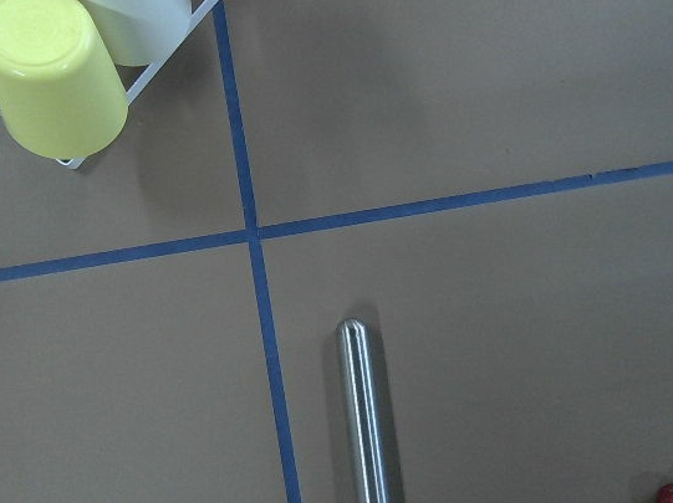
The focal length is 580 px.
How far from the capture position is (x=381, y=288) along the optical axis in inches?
17.28

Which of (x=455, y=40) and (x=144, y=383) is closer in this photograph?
(x=144, y=383)

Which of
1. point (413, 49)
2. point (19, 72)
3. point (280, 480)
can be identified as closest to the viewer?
point (19, 72)

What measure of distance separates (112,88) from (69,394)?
0.229 m

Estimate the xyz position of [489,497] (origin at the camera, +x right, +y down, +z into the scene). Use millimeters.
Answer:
(112, 181, 429)

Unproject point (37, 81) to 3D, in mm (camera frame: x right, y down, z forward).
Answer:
(-152, -87, 289)

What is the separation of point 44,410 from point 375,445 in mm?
244

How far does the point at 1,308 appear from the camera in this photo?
0.424m

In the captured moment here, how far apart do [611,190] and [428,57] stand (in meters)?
0.175

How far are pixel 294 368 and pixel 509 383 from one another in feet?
0.527

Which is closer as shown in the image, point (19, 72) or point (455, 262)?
point (19, 72)

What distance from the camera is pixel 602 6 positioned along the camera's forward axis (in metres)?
0.466

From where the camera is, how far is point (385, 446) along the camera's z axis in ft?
1.404

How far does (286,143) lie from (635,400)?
0.326m

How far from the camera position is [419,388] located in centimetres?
43.3

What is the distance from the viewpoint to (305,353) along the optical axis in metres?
0.432

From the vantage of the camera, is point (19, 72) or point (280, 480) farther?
point (280, 480)

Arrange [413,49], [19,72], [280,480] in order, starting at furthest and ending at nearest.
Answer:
[413,49] → [280,480] → [19,72]

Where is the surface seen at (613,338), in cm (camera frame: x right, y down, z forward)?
(20.8, 6.6, 44.3)

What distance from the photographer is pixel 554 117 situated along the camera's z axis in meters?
0.457

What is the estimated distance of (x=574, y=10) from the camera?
1.526 feet

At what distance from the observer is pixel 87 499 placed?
41.5cm

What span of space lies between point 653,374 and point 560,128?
7.84 inches
